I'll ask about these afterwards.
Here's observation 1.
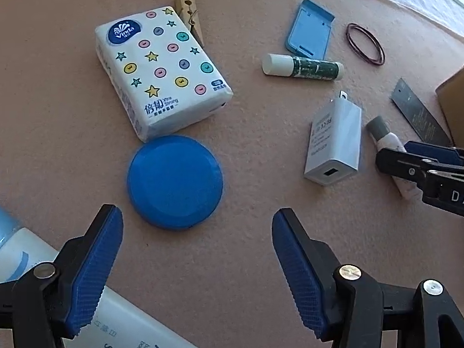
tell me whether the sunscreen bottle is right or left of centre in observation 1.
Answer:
left
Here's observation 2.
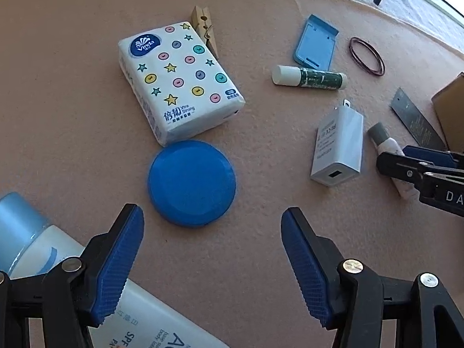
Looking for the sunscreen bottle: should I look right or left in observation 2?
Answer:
left
